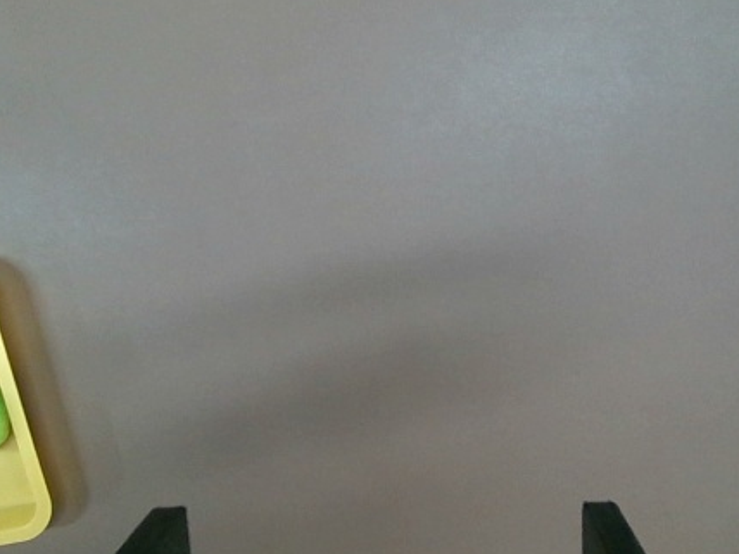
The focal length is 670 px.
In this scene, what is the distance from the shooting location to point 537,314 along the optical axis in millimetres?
570

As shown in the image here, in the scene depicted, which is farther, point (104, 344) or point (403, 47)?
point (104, 344)

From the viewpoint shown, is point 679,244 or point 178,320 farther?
point 178,320

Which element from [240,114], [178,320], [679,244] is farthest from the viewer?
[178,320]

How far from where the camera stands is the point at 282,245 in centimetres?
59.2

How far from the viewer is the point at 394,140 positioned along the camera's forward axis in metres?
0.562

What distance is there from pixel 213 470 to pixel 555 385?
32.6 cm

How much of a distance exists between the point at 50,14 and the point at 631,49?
486 mm

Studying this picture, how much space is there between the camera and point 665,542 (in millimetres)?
589

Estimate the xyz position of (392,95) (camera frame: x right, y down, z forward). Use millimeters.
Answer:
(20, -151, 556)

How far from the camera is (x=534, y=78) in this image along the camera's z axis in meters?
0.537

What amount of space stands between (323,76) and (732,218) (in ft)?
1.189

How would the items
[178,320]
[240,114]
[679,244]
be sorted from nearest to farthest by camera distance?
[679,244], [240,114], [178,320]

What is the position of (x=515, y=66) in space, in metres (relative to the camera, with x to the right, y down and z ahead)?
(0.120, -0.173, 0.538)

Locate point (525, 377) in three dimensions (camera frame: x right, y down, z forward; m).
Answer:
(0.138, 0.089, 0.581)

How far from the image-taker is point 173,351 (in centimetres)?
62.4

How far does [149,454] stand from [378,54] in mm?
421

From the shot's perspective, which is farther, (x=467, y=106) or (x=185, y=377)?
(x=185, y=377)

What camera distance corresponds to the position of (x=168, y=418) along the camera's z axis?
636mm

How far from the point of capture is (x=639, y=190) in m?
0.540

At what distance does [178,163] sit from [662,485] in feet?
1.690

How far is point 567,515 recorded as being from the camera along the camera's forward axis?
598 millimetres

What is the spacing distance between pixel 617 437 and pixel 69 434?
0.506 meters
